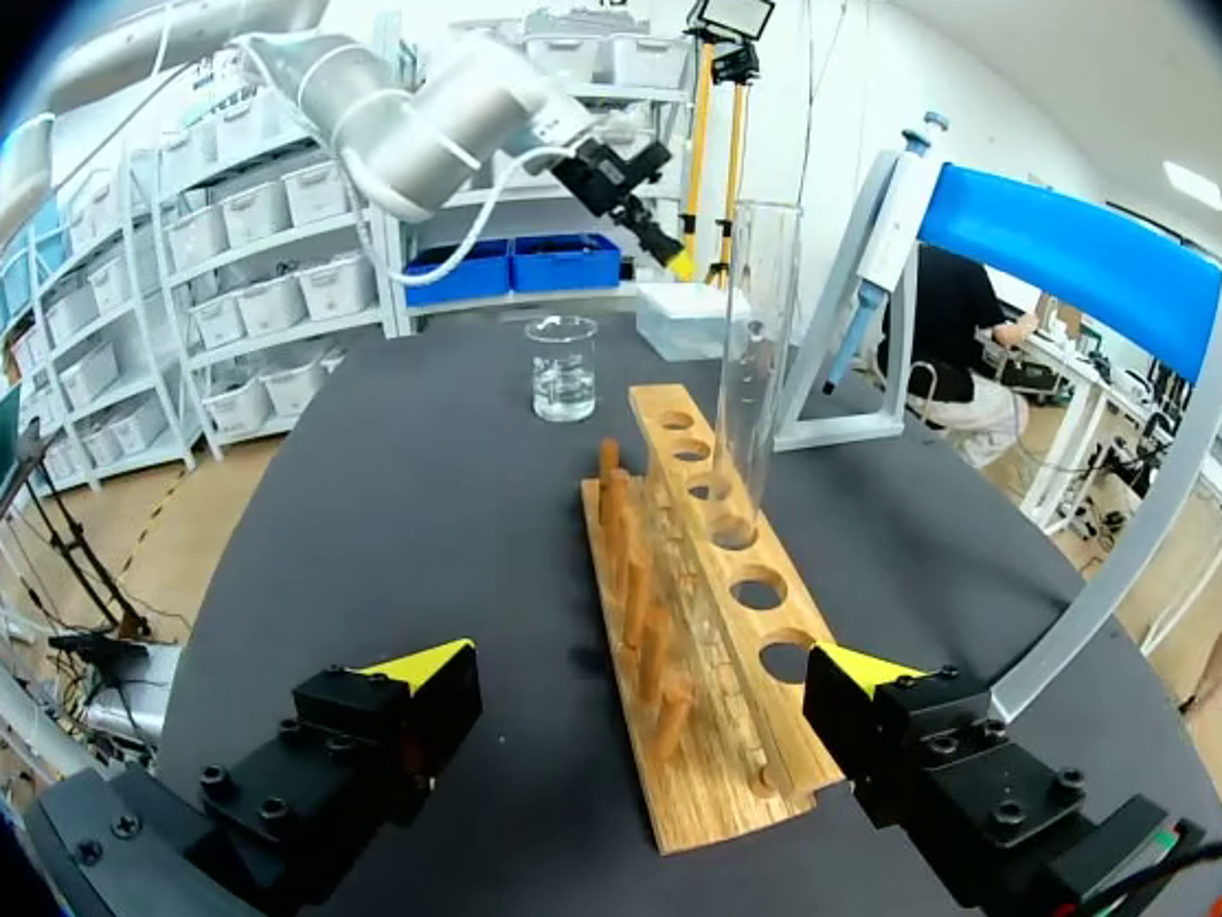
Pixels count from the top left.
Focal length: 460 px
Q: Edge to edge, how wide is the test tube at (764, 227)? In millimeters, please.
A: Close to 19mm.
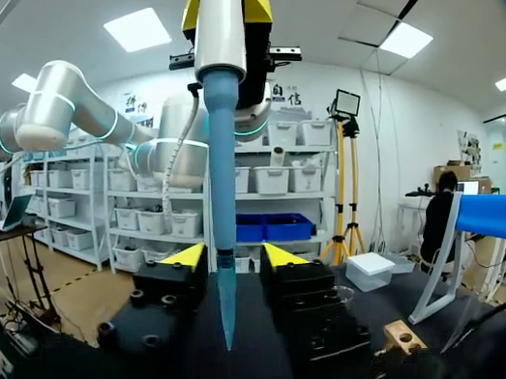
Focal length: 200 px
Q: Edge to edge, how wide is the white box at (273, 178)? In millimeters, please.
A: Close to 271mm.
